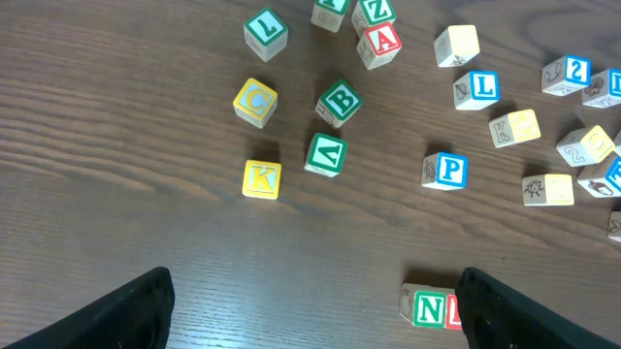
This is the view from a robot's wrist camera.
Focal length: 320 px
- In 'from the camera, the block at (566,74) is on the ___ of the wooden cube at (456,45)', which option is incorrect, left or right?
= left
- If I pad the canvas so the block at (566,74) ends up centred, which side needs the extra padding, right or left?
= right
